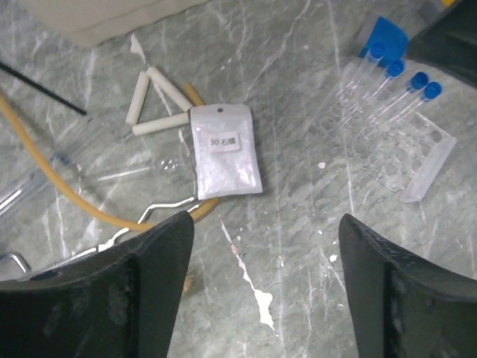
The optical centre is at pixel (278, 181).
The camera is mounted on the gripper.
Q: Relative to the point where the closed fingertips meet, find the position of the tan rubber tube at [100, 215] along the camera axes x right, y down, z forward. Give the answer in centimeters.
A: (-15.0, 1.3, 13.2)
Q: What move, in centimeters along the camera axes (x right, y down, z forward), would bring the gripper's fingertips exactly to the white packet?
A: (-4.2, -2.7, 15.3)
